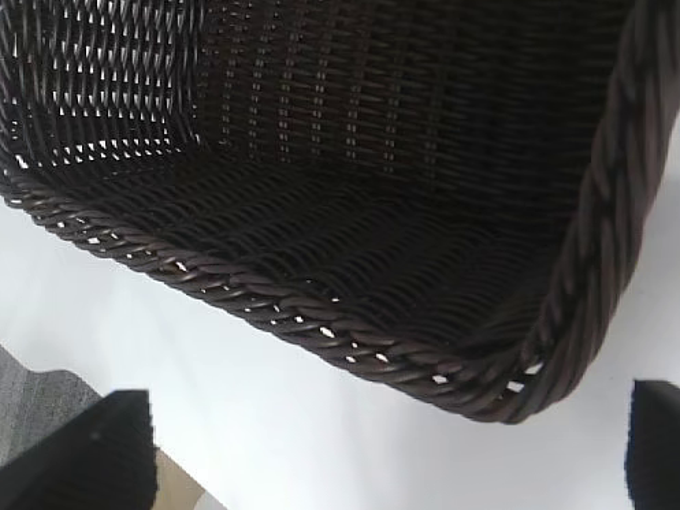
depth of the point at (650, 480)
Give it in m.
0.110
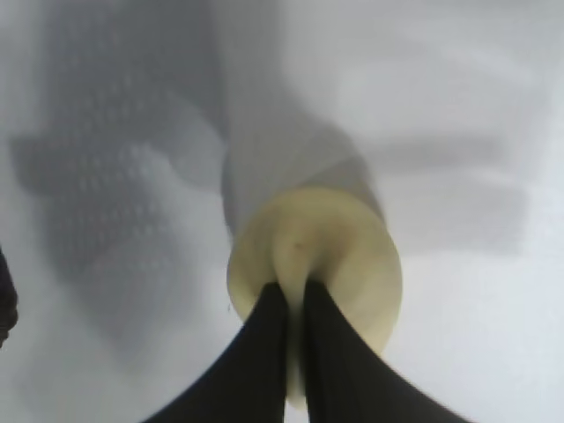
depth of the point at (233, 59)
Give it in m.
0.153
